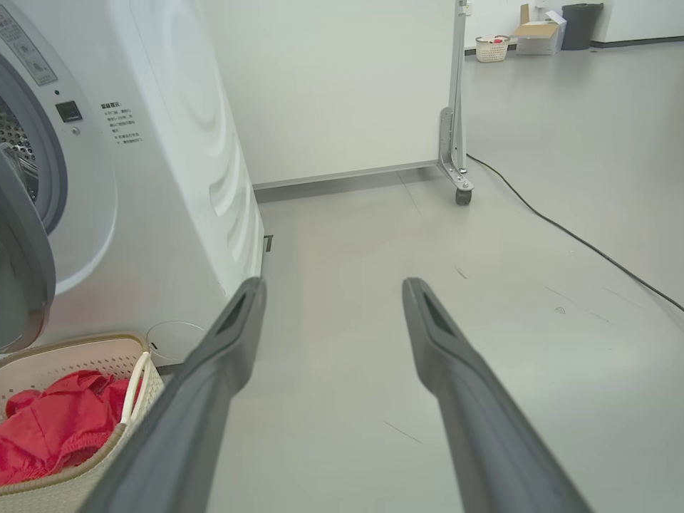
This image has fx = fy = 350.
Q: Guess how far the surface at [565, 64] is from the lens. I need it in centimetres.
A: Approximately 215.2 centimetres.
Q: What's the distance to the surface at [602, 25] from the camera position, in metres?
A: Approximately 2.404 metres.
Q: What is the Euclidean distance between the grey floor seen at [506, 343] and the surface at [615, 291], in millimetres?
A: Approximately 256 millimetres.
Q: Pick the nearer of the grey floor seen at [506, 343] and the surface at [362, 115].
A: The grey floor seen at [506, 343].
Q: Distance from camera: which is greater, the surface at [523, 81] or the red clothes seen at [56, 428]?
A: The surface at [523, 81].
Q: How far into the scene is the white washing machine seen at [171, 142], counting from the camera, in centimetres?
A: Approximately 40.1 centimetres.
